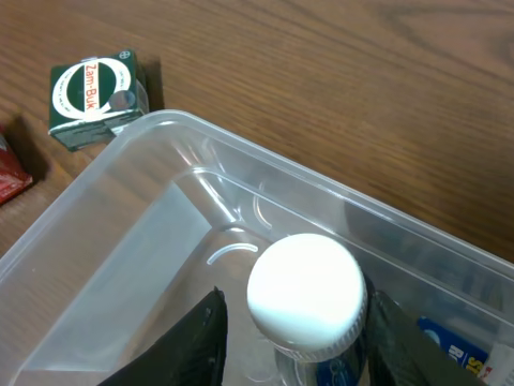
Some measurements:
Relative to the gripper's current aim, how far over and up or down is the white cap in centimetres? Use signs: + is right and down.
[+0.2, -1.7]
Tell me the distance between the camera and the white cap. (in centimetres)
8.2
